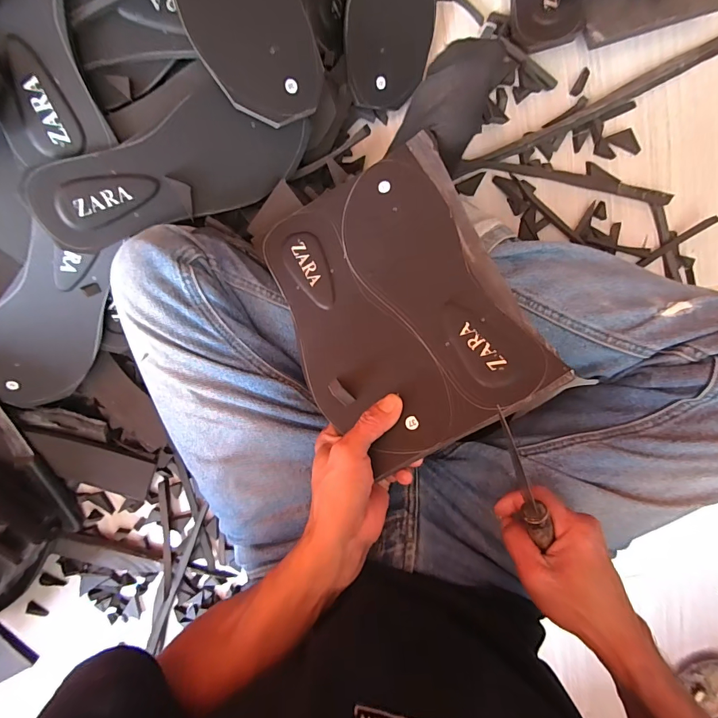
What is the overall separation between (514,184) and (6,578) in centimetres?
72.4

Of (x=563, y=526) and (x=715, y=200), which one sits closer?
(x=563, y=526)

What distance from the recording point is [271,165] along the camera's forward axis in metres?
0.381

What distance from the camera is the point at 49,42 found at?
0.947 feet

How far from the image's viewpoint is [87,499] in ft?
1.645

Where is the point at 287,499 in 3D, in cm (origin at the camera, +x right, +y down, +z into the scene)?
(-7.0, 13.6, 36.8)

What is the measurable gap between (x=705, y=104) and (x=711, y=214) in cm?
12.9

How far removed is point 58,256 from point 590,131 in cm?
58.4

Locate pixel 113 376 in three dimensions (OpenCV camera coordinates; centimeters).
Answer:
(-29.3, 2.0, 45.3)

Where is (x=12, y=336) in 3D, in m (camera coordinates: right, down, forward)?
(-0.360, -0.023, 0.394)

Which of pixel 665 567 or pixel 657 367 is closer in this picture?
pixel 657 367

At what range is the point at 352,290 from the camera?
0.343 metres

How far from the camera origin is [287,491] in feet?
1.206

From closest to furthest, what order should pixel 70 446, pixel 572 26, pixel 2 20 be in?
pixel 2 20 < pixel 572 26 < pixel 70 446

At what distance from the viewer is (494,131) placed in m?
0.447

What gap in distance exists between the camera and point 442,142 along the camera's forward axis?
1.176ft

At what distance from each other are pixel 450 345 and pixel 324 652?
25.5cm

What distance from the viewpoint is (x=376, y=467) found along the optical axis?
291 millimetres

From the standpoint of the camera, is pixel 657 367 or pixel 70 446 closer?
pixel 657 367

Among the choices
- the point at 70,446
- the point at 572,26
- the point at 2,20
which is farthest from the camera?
the point at 70,446

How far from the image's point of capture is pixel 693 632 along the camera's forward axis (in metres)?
0.575

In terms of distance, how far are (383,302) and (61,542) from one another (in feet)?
1.707

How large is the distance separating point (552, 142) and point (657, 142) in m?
0.134
